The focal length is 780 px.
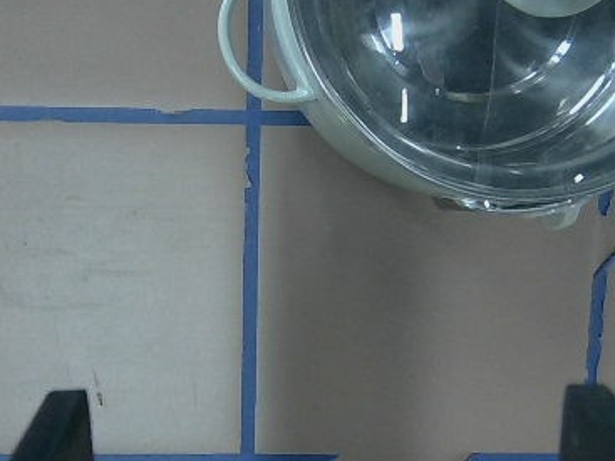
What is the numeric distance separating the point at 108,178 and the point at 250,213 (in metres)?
0.097

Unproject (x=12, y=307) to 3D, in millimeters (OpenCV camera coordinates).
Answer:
(-197, 52, 517)

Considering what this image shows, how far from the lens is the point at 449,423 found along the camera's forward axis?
21.66 inches

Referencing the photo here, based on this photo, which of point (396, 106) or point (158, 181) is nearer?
point (396, 106)

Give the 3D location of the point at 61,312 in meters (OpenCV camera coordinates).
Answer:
(-0.165, 0.055, 0.520)

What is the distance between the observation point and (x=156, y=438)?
537mm

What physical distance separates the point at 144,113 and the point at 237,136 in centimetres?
6.2

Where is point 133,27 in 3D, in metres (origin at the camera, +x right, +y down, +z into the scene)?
(-0.112, -0.131, 0.498)

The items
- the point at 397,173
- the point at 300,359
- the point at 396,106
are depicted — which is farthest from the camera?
the point at 300,359

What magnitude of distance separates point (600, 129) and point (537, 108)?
5.0 centimetres

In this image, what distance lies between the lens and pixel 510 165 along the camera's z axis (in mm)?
405

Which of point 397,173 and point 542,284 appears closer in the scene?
point 397,173

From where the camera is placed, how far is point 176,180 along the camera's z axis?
514mm

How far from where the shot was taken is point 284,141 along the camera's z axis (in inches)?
20.28

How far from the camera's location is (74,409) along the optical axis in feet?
0.430

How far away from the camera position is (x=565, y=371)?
1.808 feet

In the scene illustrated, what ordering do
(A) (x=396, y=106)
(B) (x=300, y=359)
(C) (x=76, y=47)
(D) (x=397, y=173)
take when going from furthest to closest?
(B) (x=300, y=359) → (C) (x=76, y=47) → (A) (x=396, y=106) → (D) (x=397, y=173)

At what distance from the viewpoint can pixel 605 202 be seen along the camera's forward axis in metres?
0.537

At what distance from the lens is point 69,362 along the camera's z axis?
52.5 cm

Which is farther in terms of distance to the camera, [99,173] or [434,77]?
[99,173]

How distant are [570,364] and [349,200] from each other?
0.192 metres

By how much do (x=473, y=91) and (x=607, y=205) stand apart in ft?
0.451

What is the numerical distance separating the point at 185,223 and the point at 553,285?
0.830 feet
